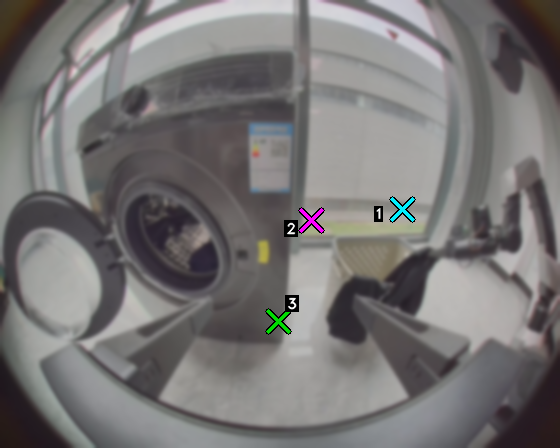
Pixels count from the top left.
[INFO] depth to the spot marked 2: 114.9 centimetres
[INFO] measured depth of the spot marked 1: 114.0 centimetres
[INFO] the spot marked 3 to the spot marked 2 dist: 83.7 centimetres
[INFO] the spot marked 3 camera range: 42.0 centimetres
